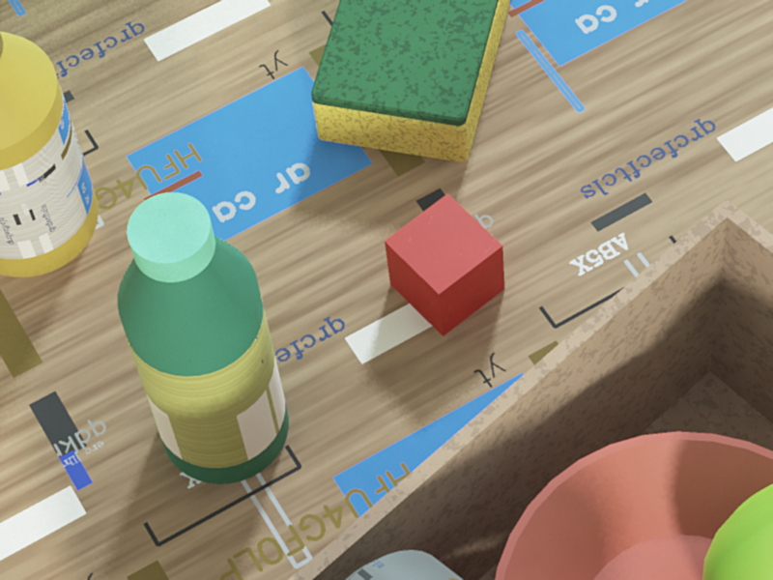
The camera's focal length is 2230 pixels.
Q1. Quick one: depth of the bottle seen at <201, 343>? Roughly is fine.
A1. ~82 cm.

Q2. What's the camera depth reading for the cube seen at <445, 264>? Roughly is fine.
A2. ~92 cm.

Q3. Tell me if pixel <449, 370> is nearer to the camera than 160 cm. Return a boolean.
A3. True

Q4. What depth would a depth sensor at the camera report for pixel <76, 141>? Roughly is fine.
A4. ~95 cm.

